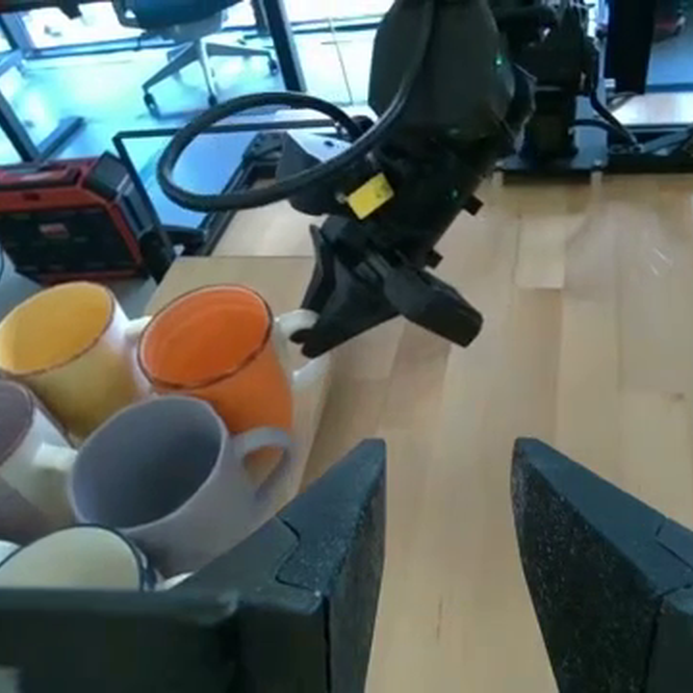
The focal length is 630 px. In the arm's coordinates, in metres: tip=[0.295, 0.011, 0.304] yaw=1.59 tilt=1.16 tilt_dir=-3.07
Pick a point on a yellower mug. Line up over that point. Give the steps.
Yellower mug: at (58, 335)
Going straight down, the gripper lands: below the picture
Gap right in the picture ≈ -0.263 m
Gap up in the picture ≈ 0.255 m
Picture right, in the arm's axes = (cos(yaw), sin(yaw)) = (cos(1.59), sin(1.59)) = (-0.019, 1.000)
Picture up, in the arm's axes = (-sin(yaw), cos(yaw)) = (-1.000, -0.019)
Move = gap right × picture right + gap up × picture up = -0.263 × (-0.019, 1.000) + 0.255 × (-1.000, -0.019) = (-0.250, -0.268) m
Goal = tip + move = (0.295, 0.011) + (-0.250, -0.268) = (0.045, -0.257) m
Distance to move = √((-0.250)² + (-0.268)²) = 0.367 m
Lined up to begin with (within 0.02 m)? 0.367 ≥ 0.02, so no
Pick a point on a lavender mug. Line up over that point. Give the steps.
Lavender mug: at (162, 472)
Going straight down, the gripper lands: below the picture
Gap right in the picture ≈ -0.174 m
Gap up in the picture ≈ 0.157 m
Picture right, in the arm's axes = (cos(yaw), sin(yaw)) = (cos(1.59), sin(1.59)) = (-0.019, 1.000)
Picture up, in the arm's axes = (-sin(yaw), cos(yaw)) = (-1.000, -0.019)
Move = gap right × picture right + gap up × picture up = -0.174 × (-0.019, 1.000) + 0.157 × (-1.000, -0.019) = (-0.154, -0.177) m
Goal = tip + move = (0.295, 0.011) + (-0.154, -0.177) = (0.141, -0.166) m
Distance to move = √((-0.154)² + (-0.177)²) = 0.235 m
Lined up to begin with (within 0.02 m)? 0.235 ≥ 0.02, so no
